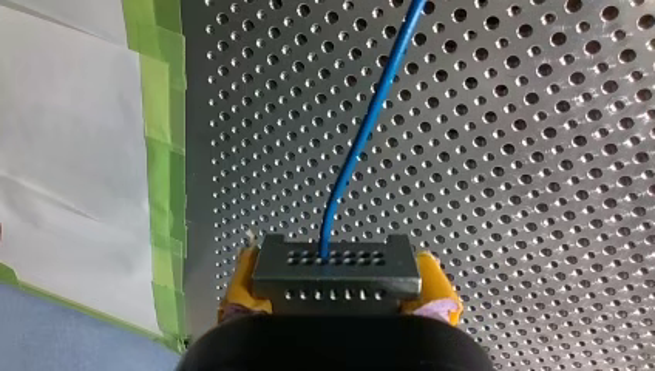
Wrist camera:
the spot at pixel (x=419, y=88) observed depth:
0.325 meters
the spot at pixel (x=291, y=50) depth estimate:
0.336 meters
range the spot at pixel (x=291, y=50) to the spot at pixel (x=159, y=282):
0.367 meters
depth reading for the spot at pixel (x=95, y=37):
0.382 meters
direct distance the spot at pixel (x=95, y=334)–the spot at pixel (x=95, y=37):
0.506 meters
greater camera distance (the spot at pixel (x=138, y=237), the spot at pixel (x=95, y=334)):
the spot at pixel (x=95, y=334)
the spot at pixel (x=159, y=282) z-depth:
0.576 meters
